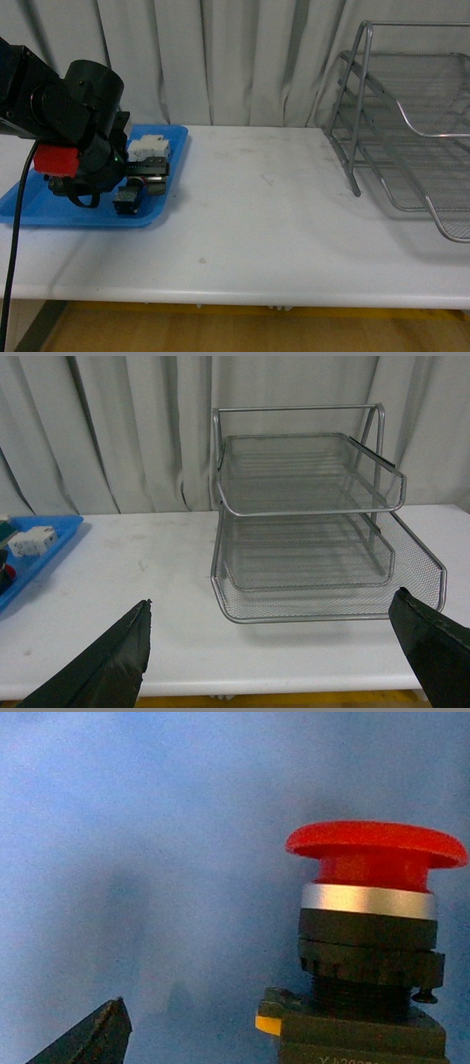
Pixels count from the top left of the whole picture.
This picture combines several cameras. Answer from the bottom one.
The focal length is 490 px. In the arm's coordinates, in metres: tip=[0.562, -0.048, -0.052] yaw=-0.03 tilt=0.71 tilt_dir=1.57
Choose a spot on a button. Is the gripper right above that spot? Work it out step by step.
Button: at (369, 968)
Spot straight below the gripper: (318, 1004)
Error right in the image ≈ 0.009 m
Error up in the image ≈ 0.006 m
Image right, in the arm's axes = (cos(yaw), sin(yaw)) = (cos(-0.03), sin(-0.03)) = (1.000, -0.030)
Image up, in the arm's axes = (-sin(yaw), cos(yaw)) = (0.030, 1.000)
Move = error right · image right + error up · image up = 0.009 · (1.000, -0.030) + 0.006 · (0.030, 1.000) = (0.009, 0.006) m
Target = tip + move = (0.562, -0.048) + (0.009, 0.006) = (0.571, -0.042) m
Length of the move = √(0.009² + 0.006²) = 0.011 m
Lined up (within 0.02 m)? 0.011 < 0.02, so yes
